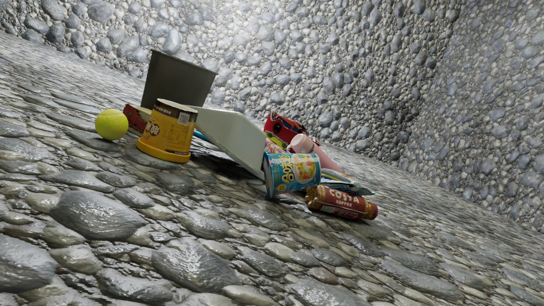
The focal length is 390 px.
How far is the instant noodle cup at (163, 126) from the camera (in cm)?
86.2
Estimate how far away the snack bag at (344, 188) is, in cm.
95.5
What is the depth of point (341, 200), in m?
0.860
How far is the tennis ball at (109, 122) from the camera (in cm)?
81.2
